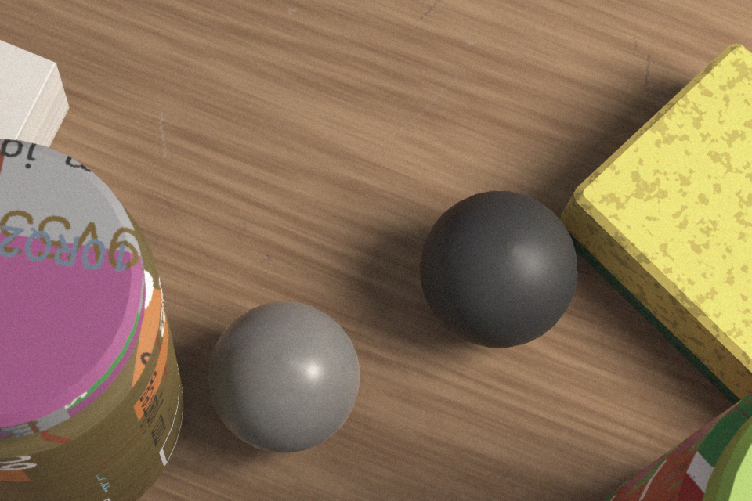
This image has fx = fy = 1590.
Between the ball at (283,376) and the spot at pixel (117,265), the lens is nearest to the spot at pixel (117,265).
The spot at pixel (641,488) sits 36.8 cm from the camera.
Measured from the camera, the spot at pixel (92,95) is 46.3 cm away.
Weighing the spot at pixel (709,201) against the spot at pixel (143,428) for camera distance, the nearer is the spot at pixel (143,428).
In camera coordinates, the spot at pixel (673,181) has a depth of 43.5 cm.
